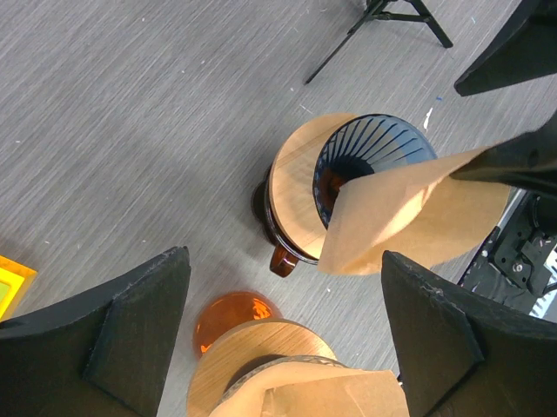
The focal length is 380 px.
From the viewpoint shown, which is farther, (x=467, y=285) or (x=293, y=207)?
(x=467, y=285)

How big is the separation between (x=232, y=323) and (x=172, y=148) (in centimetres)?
17.6

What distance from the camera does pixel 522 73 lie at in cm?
21.1

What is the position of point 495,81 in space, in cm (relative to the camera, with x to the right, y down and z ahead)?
(13.1, -7.7, 22.2)

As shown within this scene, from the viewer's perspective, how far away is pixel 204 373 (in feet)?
0.73

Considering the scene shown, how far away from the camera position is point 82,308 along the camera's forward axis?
0.279 ft

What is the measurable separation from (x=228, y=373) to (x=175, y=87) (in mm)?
261

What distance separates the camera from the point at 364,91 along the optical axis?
410 millimetres

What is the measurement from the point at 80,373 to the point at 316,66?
37.9 centimetres

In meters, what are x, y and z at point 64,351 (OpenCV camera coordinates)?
(-0.038, 0.026, 0.068)

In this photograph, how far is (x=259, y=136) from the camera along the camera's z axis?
379 millimetres

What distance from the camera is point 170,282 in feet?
0.41

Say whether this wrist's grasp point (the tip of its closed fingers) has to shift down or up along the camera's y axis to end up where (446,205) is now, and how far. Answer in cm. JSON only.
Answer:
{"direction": "up", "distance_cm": 2.0}

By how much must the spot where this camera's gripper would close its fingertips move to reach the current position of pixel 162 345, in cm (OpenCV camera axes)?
(-3.9, 2.4, -3.1)

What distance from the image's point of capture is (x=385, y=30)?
1.374 feet

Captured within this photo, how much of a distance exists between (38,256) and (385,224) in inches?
11.65

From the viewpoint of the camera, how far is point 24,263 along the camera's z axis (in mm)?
323

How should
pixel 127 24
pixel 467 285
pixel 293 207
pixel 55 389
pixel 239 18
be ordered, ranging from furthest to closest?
pixel 467 285, pixel 239 18, pixel 127 24, pixel 293 207, pixel 55 389

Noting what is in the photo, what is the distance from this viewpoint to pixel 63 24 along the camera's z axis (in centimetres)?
33.5

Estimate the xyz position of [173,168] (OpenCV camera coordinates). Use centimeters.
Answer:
(-9.8, -3.7, 35.6)

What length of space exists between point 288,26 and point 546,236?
39.8 centimetres

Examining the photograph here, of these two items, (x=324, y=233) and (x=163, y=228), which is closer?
(x=324, y=233)

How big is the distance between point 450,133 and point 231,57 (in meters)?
0.27

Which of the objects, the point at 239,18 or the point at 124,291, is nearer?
the point at 124,291

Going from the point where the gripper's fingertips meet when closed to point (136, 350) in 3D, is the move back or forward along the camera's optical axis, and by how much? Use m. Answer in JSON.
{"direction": "back", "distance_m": 0.050}

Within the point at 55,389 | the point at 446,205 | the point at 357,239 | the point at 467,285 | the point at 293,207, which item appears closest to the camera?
the point at 55,389

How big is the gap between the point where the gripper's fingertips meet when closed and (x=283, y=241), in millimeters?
147
